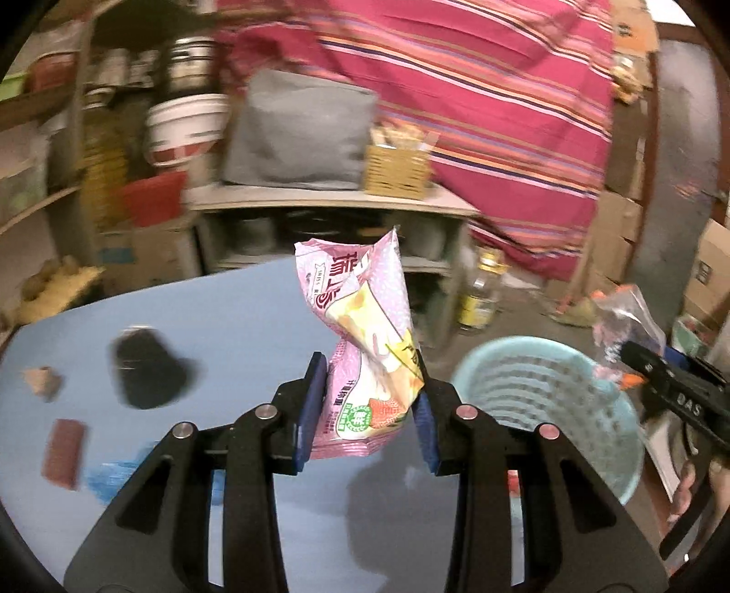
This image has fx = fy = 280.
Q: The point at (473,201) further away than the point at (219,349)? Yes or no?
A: yes
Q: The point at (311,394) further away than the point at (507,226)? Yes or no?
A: no
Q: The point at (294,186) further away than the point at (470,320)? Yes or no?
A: no
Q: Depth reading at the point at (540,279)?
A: approximately 139.3 cm
